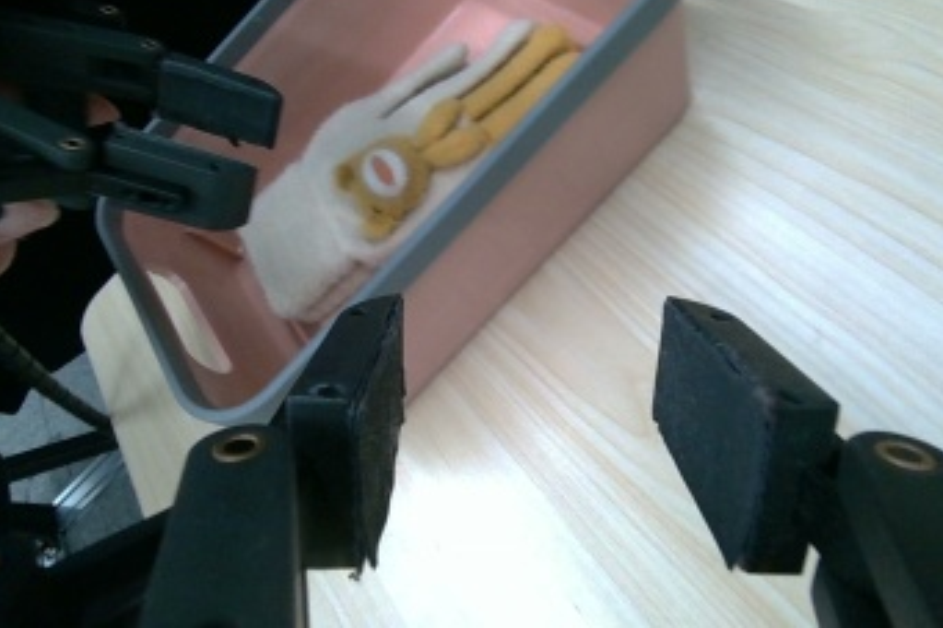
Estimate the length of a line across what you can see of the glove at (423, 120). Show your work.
True size ≈ 18.9 cm
Edge pixels: (264, 285), (520, 21)
Apparent size = sqrt((520 - 264)^2 + (285 - 21)^2) = 368 px
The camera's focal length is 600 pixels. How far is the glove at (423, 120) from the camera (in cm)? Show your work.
Distance from the camera = focal length * true size / apparent size = 600 * 18.9 / 368 = 30.8 cm
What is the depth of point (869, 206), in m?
0.237
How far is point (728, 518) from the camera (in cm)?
7.8
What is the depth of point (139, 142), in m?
0.168
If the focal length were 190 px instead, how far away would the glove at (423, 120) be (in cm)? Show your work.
Distance from the camera = focal length * true size / apparent size = 190 * 18.9 / 368 = 9.8 cm
